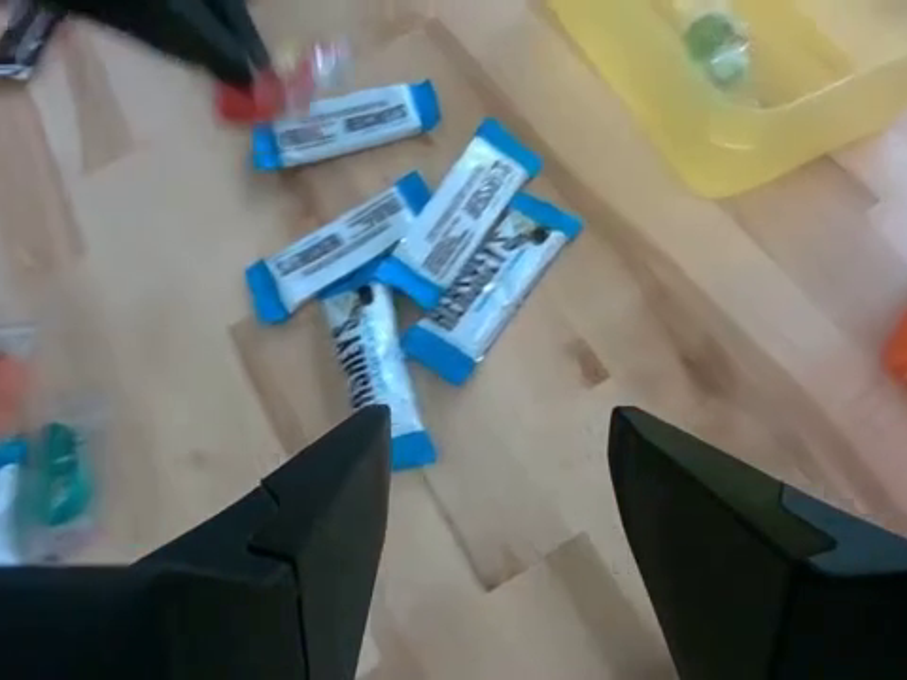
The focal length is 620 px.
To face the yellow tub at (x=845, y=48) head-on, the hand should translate eighteen centimetres to the right and eight centimetres up.
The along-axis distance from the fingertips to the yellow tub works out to twenty-three centimetres.
